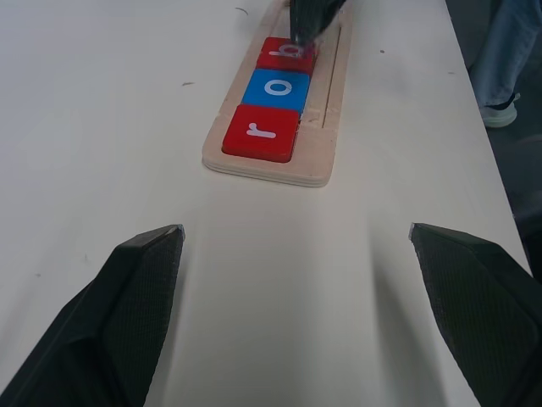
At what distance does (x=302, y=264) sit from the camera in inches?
4.55

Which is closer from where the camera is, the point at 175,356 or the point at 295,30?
the point at 175,356

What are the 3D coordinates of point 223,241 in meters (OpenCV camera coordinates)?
(-0.017, 0.013, 0.120)

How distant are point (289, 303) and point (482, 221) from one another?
3.22 inches

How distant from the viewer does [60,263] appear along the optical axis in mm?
114

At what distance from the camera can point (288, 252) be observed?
118 mm

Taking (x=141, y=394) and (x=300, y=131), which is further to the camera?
(x=300, y=131)

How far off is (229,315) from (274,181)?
5.5 cm

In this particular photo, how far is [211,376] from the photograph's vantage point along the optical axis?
93 millimetres

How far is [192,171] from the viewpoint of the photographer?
13.8cm

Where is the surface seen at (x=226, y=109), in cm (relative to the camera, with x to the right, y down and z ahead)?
(-2.0, -4.3, 15.0)

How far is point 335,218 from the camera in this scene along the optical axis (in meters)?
0.13

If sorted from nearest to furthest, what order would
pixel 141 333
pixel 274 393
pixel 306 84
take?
pixel 141 333 < pixel 274 393 < pixel 306 84

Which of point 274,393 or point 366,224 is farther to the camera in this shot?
point 366,224

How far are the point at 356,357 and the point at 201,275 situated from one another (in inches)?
2.16

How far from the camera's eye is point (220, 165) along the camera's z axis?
0.442 ft

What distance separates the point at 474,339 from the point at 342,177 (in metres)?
0.08

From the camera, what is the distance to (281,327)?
0.10 metres

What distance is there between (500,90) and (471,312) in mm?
1308

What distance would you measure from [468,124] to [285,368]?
14.1 centimetres

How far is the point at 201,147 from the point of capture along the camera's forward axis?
0.15 metres

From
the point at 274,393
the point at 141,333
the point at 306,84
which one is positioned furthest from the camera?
the point at 306,84

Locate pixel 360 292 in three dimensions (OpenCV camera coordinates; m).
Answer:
(0.030, 0.029, 0.110)
